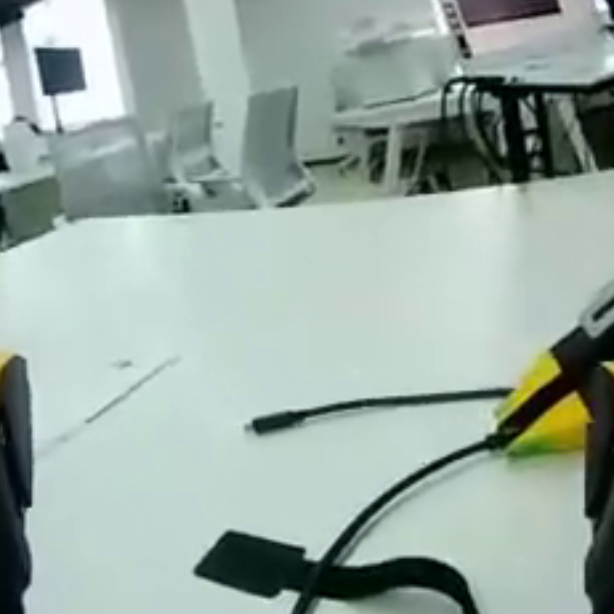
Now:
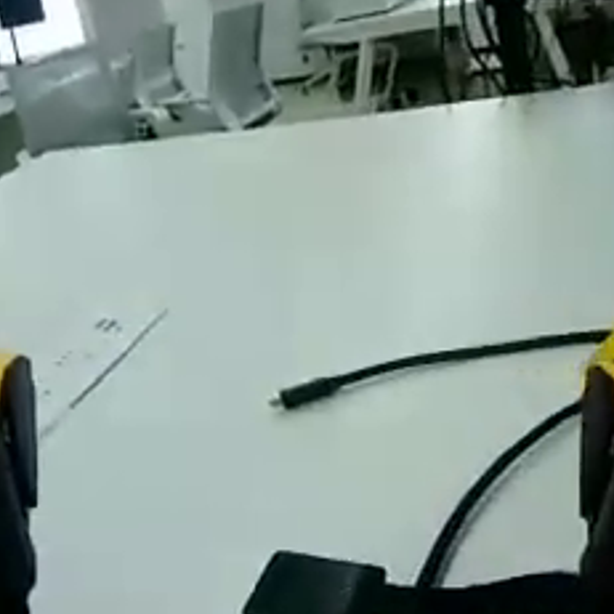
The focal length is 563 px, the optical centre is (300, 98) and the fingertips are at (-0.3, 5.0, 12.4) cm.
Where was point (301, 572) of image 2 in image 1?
[244, 547]
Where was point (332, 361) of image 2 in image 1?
[303, 400]
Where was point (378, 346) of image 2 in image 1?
[343, 391]
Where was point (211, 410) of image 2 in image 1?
[200, 432]
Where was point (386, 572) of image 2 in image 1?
[305, 552]
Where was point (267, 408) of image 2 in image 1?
[241, 432]
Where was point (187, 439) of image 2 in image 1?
[177, 452]
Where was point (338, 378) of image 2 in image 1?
[304, 412]
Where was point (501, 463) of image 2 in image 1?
[399, 487]
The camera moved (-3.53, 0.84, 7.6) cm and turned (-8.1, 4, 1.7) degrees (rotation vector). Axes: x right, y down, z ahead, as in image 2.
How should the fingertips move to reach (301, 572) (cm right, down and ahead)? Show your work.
In image 1: (244, 547)
Lens distortion: large, but it has little effect on this depth
Without the rotation = (244, 547) rotated by (8.1, -4, -1.7) degrees = (222, 434)
Shift in y = 434 - 572 = -138 px
Pixels from centre = 434 - 98 = 336 px
Depth = (focal length * move down - pixels from centre * move ahead) / shift = (563 * 0.84 - 336 * 7.6) / (-138) = (472.92 - 2553.6) / (-138) = -2080.68 / (-138) = 15.1 cm
Right of the camera ~ 0.0 cm
Down from the camera ~ 17.3 cm
From the fingertips = (right, down, depth) - fingertips = (0.0, 17.3, 15.1) - (-0.3, 5.0, 12.4) = (0.3, 12.3, 2.7) cm
Is that point where the fingertips would close? no
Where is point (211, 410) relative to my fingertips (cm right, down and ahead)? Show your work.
In image 1: (200, 432)
Lens distortion: too large to triangulate
Estimated depth ~ 26.3 cm
Right of the camera ~ -4.7 cm
Down from the camera ~ 16.6 cm
From the fingertips = (right, down, depth) - fingertips = (-4.7, 16.6, 26.3) - (-0.3, 5.0, 12.4) = (-4.4, 11.6, 13.9) cm
Is that point where the fingertips would close? no
